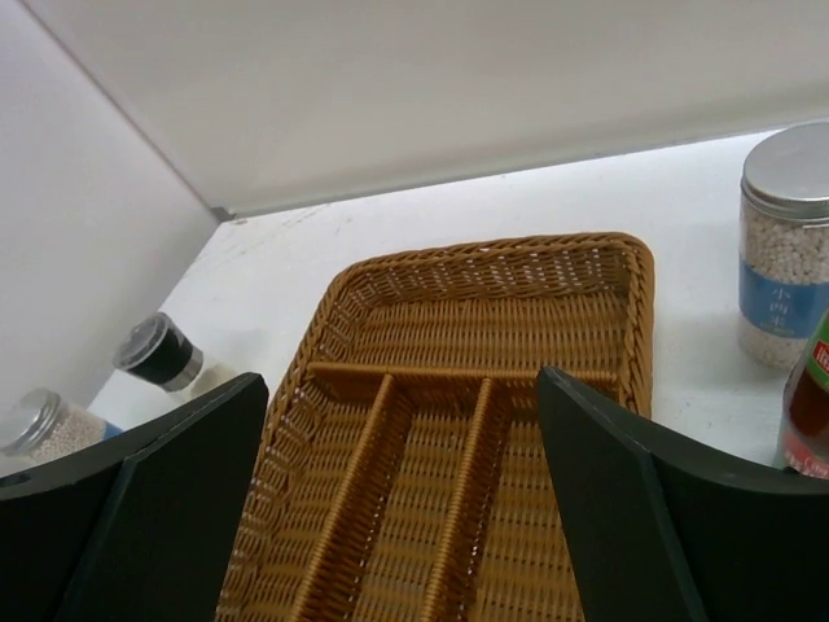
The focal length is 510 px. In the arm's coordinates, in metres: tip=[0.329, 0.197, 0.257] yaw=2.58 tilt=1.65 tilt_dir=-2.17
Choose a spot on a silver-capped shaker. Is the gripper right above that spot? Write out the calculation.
Silver-capped shaker: pixel (784, 246)
Where the gripper would land: (577, 598)
Error right in the picture ≈ 0.158 m
Error up in the picture ≈ 0.115 m
Picture right, in the arm's axes = (cos(yaw), sin(yaw)) = (cos(2.58), sin(2.58)) = (-0.846, 0.533)
Picture up, in the arm's axes = (-sin(yaw), cos(yaw)) = (-0.533, -0.846)
Move = error right × picture right + error up × picture up = 0.158 × (-0.846, 0.533) + 0.115 × (-0.533, -0.846) = (-0.195, -0.013) m
Target = tip + move = (0.329, 0.197) + (-0.195, -0.013) = (0.134, 0.184) m
Length of the move = √((-0.195)² + (-0.013)²) = 0.195 m
Lined up (within 0.02 m)? 0.195 ≥ 0.02, so no
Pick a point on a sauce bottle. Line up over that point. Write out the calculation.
Sauce bottle: pixel (810, 401)
Where the gripper would land: (577, 598)
Error right in the picture ≈ 0.128 m
Error up in the picture ≈ 0.031 m
Picture right, in the arm's axes = (cos(yaw), sin(yaw)) = (cos(2.58), sin(2.58)) = (-0.846, 0.533)
Picture up, in the arm's axes = (-sin(yaw), cos(yaw)) = (-0.533, -0.846)
Move = error right × picture right + error up × picture up = 0.128 × (-0.846, 0.533) + 0.031 × (-0.533, -0.846) = (-0.125, 0.042) m
Target = tip + move = (0.329, 0.197) + (-0.125, 0.042) = (0.204, 0.239) m
Length of the move = √((-0.125)² + 0.042²) = 0.132 m
Already lined up (within 0.02 m)? 0.132 ≥ 0.02, so no
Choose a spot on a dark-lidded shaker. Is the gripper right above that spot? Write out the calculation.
Dark-lidded shaker: pixel (158, 353)
Where the gripper would land: (577, 598)
Error right in the picture ≈ -0.293 m
Error up in the picture ≈ 0.202 m
Picture right, in the arm's axes = (cos(yaw), sin(yaw)) = (cos(2.58), sin(2.58)) = (-0.846, 0.533)
Picture up, in the arm's axes = (-sin(yaw), cos(yaw)) = (-0.533, -0.846)
Move = error right × picture right + error up × picture up = -0.293 × (-0.846, 0.533) + 0.202 × (-0.533, -0.846) = (0.140, -0.327) m
Target = tip + move = (0.329, 0.197) + (0.140, -0.327) = (0.469, -0.130) m
Length of the move = √(0.140² + (-0.327)²) = 0.356 m
Lined up (within 0.02 m)? 0.356 ≥ 0.02, so no
